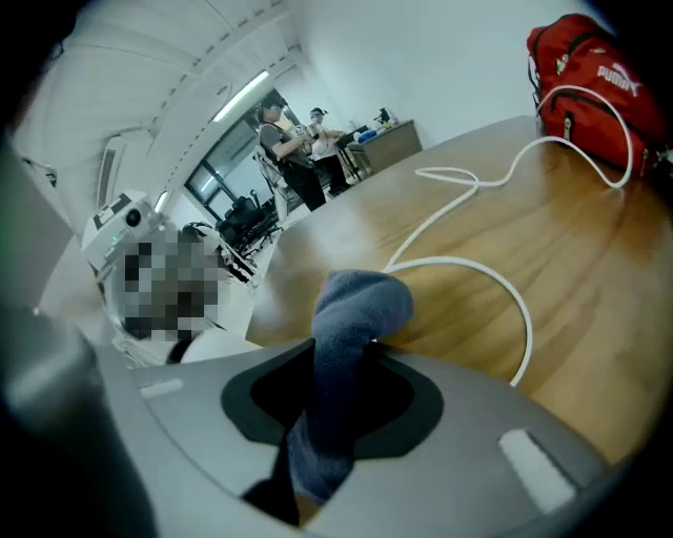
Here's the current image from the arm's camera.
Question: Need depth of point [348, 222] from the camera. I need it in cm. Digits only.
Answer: 29.3

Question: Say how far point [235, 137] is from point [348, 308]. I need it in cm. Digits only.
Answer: 480.7

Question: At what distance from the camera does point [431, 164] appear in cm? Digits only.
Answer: 27.4

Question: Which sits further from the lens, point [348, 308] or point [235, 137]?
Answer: point [235, 137]

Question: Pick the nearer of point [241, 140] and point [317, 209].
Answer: point [317, 209]

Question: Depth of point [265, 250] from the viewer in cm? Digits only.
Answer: 316.4

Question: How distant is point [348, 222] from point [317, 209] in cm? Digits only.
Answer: 19.6

